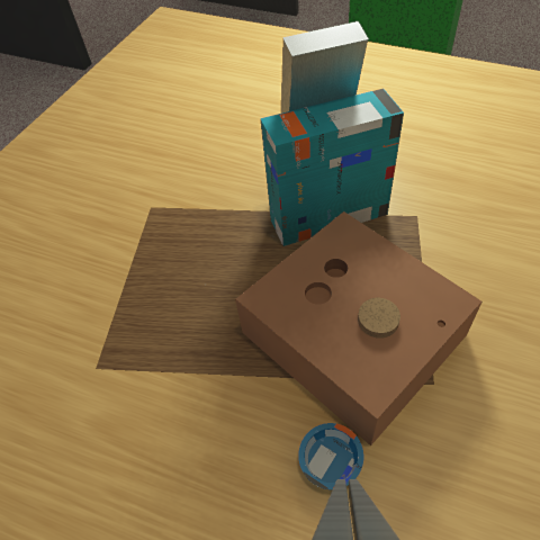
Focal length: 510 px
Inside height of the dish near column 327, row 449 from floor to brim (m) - 0.011 m
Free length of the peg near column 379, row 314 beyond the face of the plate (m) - 0.008 m
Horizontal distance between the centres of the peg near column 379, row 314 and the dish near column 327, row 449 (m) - 0.106 m
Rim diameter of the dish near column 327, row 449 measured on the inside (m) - 0.042 m
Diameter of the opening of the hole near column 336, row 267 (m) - 0.022 m
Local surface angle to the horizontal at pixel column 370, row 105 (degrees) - 0 degrees
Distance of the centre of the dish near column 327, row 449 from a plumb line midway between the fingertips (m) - 0.085 m
